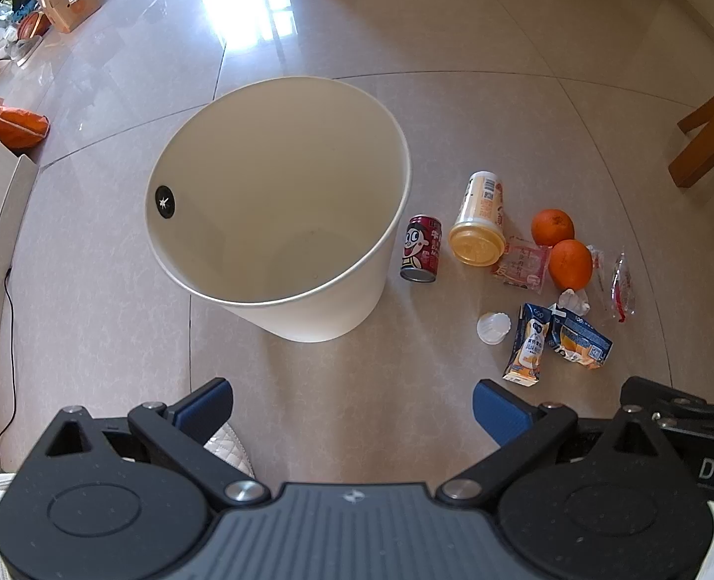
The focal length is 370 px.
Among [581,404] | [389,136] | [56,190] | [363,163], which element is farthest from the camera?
[56,190]

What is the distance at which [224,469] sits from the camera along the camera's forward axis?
7.0 centimetres

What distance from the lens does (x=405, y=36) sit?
27.47 inches

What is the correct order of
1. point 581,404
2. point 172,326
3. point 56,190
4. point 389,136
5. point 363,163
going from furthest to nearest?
1. point 56,190
2. point 172,326
3. point 581,404
4. point 363,163
5. point 389,136

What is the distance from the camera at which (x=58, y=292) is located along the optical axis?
1.850 feet

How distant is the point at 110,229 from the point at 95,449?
2.202ft

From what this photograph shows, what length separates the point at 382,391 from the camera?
18.87 inches

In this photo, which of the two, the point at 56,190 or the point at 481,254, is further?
the point at 56,190

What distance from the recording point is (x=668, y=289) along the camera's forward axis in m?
0.489

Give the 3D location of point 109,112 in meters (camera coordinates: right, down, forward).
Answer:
(-0.592, -0.433, 0.707)

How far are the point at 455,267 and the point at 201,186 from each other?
0.345 meters

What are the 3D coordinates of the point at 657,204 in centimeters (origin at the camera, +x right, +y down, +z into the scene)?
(56.7, -16.5, 53.9)

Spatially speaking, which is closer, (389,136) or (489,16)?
(389,136)

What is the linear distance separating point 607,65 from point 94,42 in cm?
160.3

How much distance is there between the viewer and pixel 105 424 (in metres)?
0.084

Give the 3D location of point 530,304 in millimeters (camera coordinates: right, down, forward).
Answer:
(233, 19, 482)

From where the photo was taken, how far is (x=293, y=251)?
1.715 ft

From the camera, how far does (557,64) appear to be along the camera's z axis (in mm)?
662

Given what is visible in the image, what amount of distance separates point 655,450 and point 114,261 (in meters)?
0.710

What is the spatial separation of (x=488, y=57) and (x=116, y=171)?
2.634 feet

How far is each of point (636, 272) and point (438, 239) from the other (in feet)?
1.149

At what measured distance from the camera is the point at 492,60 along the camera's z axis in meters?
0.664

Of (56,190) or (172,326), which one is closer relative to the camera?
(172,326)
